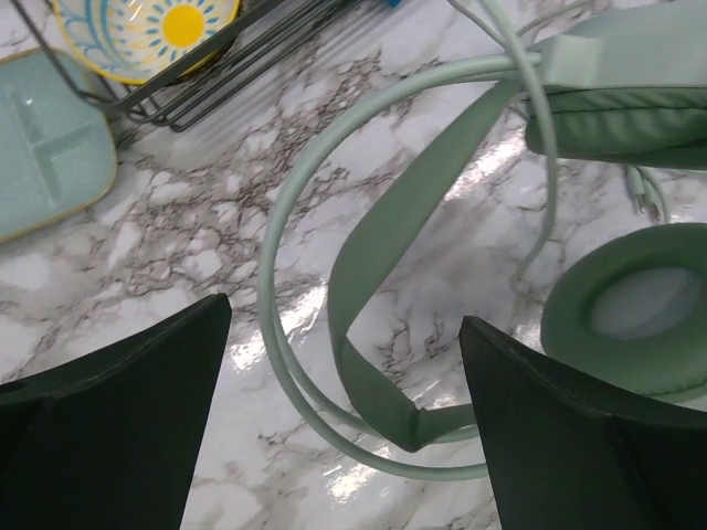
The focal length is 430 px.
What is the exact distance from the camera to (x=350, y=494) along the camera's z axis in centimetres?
33.9

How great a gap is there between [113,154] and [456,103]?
0.905 feet

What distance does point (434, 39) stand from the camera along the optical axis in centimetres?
35.5

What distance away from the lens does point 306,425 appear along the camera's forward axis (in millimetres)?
343

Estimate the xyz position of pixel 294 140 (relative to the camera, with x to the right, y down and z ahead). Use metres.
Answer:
(-0.051, -0.107, 0.355)

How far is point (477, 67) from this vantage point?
5.73 inches

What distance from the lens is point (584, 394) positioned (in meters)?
0.082

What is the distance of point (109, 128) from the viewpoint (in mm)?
362

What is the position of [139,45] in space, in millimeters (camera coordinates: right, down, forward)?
(-154, -160, 305)

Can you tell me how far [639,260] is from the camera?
0.212m

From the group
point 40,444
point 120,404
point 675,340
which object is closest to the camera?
point 40,444

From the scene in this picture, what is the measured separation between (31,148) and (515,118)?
0.396 metres

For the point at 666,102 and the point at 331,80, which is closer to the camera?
the point at 666,102

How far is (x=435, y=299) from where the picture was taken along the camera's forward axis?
344mm

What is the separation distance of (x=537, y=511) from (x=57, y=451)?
94mm

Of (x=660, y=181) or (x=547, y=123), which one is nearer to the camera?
(x=547, y=123)

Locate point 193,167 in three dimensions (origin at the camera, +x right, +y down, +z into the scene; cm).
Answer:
(-13.5, -8.6, 35.8)

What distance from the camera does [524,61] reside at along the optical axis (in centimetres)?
14.1

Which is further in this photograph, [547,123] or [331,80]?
[331,80]

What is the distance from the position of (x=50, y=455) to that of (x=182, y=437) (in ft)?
0.172

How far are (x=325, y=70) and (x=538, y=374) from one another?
1.086ft

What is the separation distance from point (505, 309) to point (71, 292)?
0.356 metres

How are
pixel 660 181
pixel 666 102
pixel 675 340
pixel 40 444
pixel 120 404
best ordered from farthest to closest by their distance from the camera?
pixel 660 181 → pixel 675 340 → pixel 666 102 → pixel 120 404 → pixel 40 444
